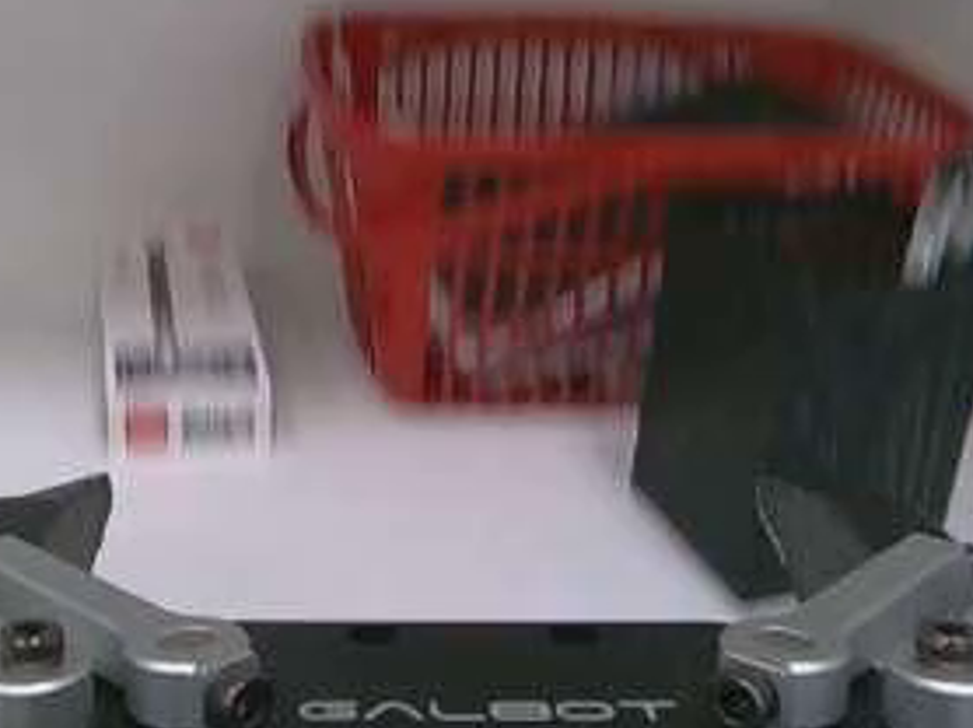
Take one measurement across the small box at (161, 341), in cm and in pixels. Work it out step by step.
Actual span ≈ 6.0 cm
Opposite edges: (99, 344), (263, 337)
Span in the image = √((263 - 99)² + (344 - 337)²) = 164 px
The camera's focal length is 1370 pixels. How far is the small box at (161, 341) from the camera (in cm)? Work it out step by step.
Distance = focal length × actual span / span in the image = 1370 × 6.0 / 164 = 50.1 cm
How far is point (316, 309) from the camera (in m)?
0.582
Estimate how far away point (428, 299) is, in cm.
47.8
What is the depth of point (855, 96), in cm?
59.6
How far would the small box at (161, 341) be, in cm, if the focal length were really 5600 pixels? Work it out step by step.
Distance = focal length × actual span / span in the image = 5600 × 6.0 / 164 = 204.9 cm
